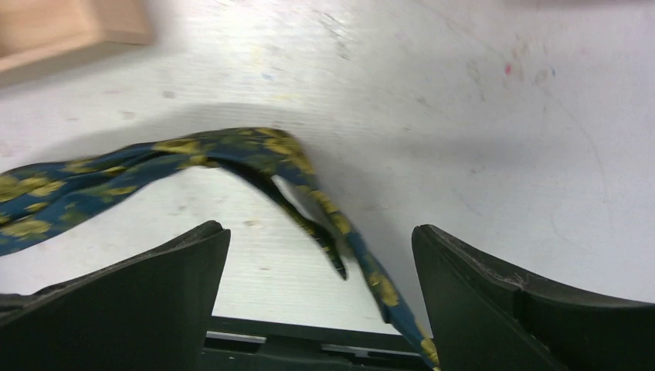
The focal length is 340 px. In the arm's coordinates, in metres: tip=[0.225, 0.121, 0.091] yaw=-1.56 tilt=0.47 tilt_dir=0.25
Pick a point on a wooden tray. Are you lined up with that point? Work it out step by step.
Wooden tray: pixel (55, 44)
Going straight down, the gripper lands at: (336, 157)
Gap right in the image ≈ -0.147 m
Gap up in the image ≈ 0.074 m
Image right, in the arm's axes = (cos(yaw), sin(yaw)) = (cos(-1.56), sin(-1.56)) = (0.011, -1.000)
Image up, in the arm's axes = (-sin(yaw), cos(yaw)) = (1.000, 0.011)
Move = gap right * image right + gap up * image up = -0.147 * (0.011, -1.000) + 0.074 * (1.000, 0.011) = (0.072, 0.148) m
Target = tip + move = (0.225, 0.121) + (0.072, 0.148) = (0.297, 0.269) m
Length of the move = sqrt(0.072^2 + 0.148^2) = 0.165 m
Lined up (within 0.02 m)? 0.165 >= 0.02, so no
